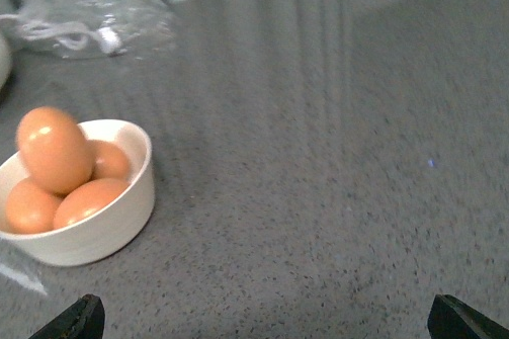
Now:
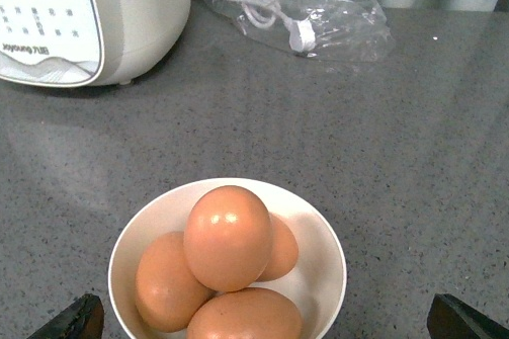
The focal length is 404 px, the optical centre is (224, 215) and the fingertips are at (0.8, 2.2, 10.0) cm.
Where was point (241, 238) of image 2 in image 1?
[56, 141]
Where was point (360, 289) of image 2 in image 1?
[188, 170]
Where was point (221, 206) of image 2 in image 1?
[33, 126]
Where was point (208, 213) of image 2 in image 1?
[26, 135]
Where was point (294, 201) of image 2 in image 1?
[110, 125]
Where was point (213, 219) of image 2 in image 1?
[31, 137]
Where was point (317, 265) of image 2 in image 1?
[140, 158]
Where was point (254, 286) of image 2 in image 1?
[94, 183]
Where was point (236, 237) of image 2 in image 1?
[52, 141]
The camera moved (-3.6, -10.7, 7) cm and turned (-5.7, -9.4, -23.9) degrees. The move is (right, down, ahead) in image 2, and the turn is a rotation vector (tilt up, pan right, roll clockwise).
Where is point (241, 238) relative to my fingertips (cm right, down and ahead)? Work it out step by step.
Match in image 1: (56, 141)
Lens distortion: small
Corrected for the turn = (56, 141) rotated by (5.7, 9.4, 23.9) degrees = (175, 56)
Disparity in y = 56 - 238 = -182 px
Pixels from centre = 56 - 215 = -159 px
Depth = (focal length · move down - pixels from centre · move ahead) / disparity = (404 · (-10.7) - (-159) · 7) / (-182) = (-4322.8 - (-1113)) / (-182) = -3209.8 / (-182) = 17.6 cm
Right of the camera = (x - centre x) · depth / focal length = (241 - 224) · 17.6 / 404 = 0.7 cm
Down from the camera = (y - centre y) · depth / focal length = (238 - 215) · 17.6 / 404 = 1.0 cm
Offset = (right, down, depth) - fingertips = (0.7, 1.0, 17.6) - (0.8, 2.2, 10.0) = (-0.1, -1.2, 7.6) cm
If I closed now, would that point be between the fingertips? no
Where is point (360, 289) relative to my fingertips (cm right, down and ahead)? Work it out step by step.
Match in image 1: (188, 170)
Lens distortion: small
Corrected for the turn = (188, 170) rotated by (5.7, 9.4, 23.9) degrees = (283, 132)
Disparity in y = 132 - 289 = -157 px
Pixels from centre = 132 - 215 = -83 px
Depth = (focal length · move down - pixels from centre · move ahead) / disparity = (404 · (-10.7) - (-83) · 7) / (-157) = (-4322.8 - (-581)) / (-157) = -3741.8 / (-157) = 23.8 cm
Right of the camera = (x - centre x) · depth / focal length = (360 - 224) · 23.8 / 404 = 8.0 cm
Down from the camera = (y - centre y) · depth / focal length = (289 - 215) · 23.8 / 404 = 4.4 cm
Offset = (right, down, depth) - fingertips = (8.0, 4.4, 23.8) - (0.8, 2.2, 10.0) = (7.2, 2.2, 13.8) cm
If I closed now, would that point be between the fingertips? no
